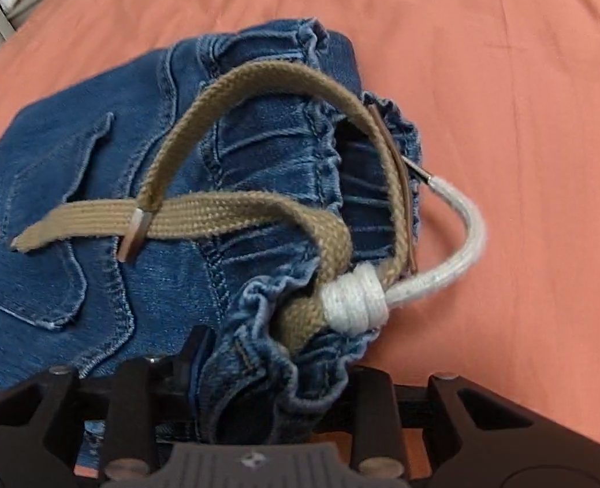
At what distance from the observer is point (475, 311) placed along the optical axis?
6.14 inches

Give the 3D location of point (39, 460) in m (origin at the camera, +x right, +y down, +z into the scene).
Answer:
(-0.039, 0.033, 0.050)

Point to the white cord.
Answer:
(473, 241)

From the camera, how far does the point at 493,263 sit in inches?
6.34

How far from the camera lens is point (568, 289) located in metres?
0.144

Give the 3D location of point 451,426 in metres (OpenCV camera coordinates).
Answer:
(0.029, 0.033, 0.071)

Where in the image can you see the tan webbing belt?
[202, 217]

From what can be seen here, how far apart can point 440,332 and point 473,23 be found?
184mm

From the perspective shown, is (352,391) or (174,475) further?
(352,391)

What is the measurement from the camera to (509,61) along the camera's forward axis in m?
0.199

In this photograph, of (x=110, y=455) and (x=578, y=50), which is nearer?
(x=110, y=455)

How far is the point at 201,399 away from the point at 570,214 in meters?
0.159

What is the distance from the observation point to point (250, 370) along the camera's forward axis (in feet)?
0.308

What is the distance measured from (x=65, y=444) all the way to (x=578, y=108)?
236mm

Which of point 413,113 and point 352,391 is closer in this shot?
point 352,391

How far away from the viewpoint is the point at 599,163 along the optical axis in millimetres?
159

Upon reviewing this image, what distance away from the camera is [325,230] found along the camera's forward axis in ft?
0.347

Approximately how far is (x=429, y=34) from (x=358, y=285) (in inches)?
7.80

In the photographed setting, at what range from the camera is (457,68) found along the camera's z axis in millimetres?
209
